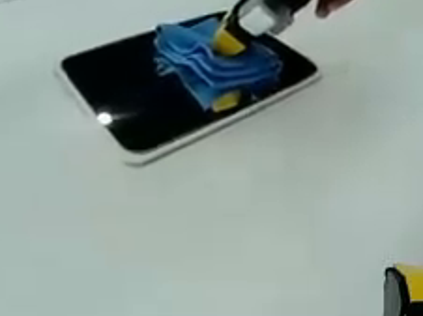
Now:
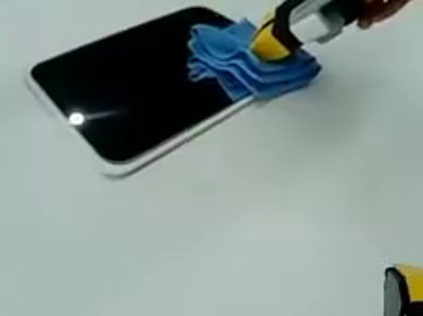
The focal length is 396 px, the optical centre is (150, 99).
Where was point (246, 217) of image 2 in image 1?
[254, 212]
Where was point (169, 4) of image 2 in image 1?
[199, 7]
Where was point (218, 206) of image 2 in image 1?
[228, 199]
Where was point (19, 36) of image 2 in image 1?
[50, 30]
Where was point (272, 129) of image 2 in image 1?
[287, 132]
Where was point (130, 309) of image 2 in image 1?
[135, 288]
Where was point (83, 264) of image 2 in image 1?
[95, 243]
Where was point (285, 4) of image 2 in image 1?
moved
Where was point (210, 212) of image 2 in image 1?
[221, 204]
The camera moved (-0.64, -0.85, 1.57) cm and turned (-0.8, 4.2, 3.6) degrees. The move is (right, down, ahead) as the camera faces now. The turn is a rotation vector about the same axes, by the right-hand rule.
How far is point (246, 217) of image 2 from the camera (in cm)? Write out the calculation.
Same point in image 1: (254, 212)
Lens distortion: too large to triangulate
Depth: about 25.7 cm
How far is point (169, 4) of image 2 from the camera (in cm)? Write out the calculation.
Same point in image 1: (199, 7)
Lens distortion: small
With the camera's turn undone = (199, 7) rotated by (0.8, -4.2, -3.6) degrees = (164, 0)
Disparity in x = 164 - 169 = -5 px, too small to triangulate
Depth: about 50.2 cm
